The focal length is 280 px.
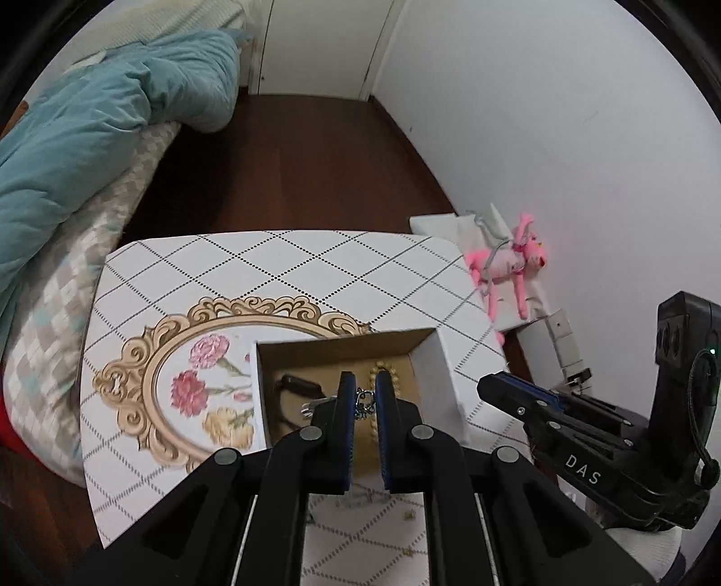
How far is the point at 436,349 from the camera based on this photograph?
0.876ft

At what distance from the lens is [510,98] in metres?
0.677

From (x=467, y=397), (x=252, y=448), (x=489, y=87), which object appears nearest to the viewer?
(x=252, y=448)

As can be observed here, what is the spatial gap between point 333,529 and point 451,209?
48.33 inches

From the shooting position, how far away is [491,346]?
36.5 centimetres

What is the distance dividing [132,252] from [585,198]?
1.002 m

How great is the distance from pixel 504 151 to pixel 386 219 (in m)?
0.555

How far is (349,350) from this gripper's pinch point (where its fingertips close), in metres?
0.141

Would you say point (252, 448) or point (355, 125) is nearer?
point (252, 448)

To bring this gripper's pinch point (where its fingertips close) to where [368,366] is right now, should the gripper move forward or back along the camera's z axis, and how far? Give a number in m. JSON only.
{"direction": "forward", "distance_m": 0.170}

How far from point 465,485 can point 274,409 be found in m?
0.235

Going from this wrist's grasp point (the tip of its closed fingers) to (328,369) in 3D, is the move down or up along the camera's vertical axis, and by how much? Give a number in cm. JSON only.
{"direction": "down", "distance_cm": 3.2}

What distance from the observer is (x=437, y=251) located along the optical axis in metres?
0.425

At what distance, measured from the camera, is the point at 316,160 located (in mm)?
1177

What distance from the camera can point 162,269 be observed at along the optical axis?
0.283 meters

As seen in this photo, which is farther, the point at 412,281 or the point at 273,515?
the point at 412,281

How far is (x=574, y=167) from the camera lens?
0.545m

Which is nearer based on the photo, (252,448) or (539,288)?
(252,448)

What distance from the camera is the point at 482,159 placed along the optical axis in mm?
900

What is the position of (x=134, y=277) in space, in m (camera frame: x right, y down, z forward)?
(-0.295, -0.037, 0.265)

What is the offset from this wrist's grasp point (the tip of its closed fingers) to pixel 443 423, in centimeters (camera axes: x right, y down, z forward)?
(8.1, 8.4, 12.4)

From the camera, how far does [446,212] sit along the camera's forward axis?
3.926 feet

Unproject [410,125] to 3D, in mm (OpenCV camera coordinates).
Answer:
(275, -1053, 1345)

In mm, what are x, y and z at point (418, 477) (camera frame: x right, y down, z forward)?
(15, 46, 63)

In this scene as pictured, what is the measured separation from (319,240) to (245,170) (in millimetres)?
950

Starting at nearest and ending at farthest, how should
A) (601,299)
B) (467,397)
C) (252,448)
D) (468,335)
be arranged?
(252,448), (467,397), (468,335), (601,299)

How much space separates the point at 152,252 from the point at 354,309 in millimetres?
288
